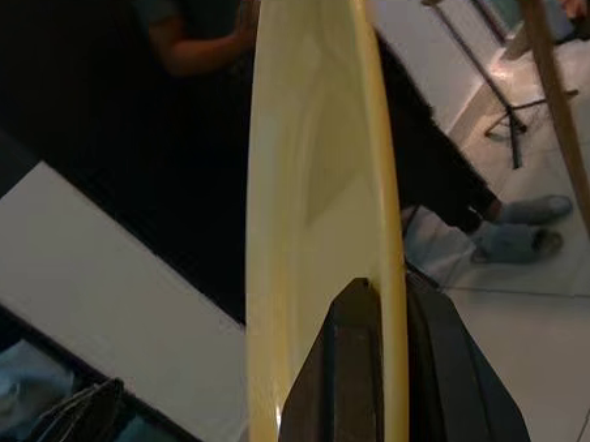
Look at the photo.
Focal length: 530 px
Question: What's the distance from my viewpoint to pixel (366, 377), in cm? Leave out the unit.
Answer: 7.2

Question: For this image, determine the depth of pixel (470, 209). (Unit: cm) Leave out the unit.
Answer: 138.2

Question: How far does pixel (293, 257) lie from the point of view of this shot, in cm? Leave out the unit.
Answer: 18.8

